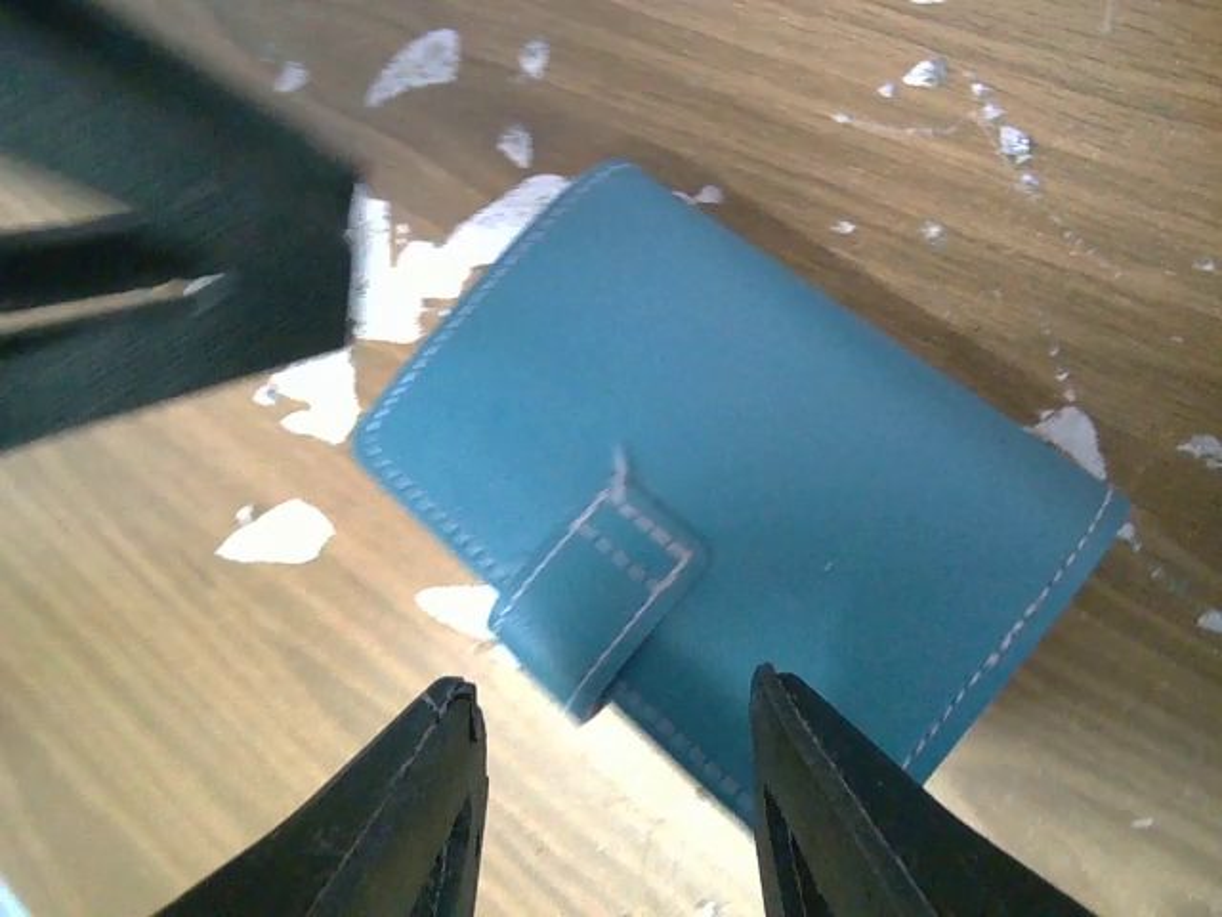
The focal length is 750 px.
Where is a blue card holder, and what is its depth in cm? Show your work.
Pixel: (701, 478)
Edge pixels: (438, 328), (990, 701)
Size in the image = √((990 - 438)² + (701 - 328)²) = 666 px
Real size ≈ 10.3 cm
Distance = focal length · real size / size in the image = 750 · 10.3 / 666 = 11.6 cm
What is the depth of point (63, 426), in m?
0.077
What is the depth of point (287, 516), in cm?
18.9
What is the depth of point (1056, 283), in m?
0.126
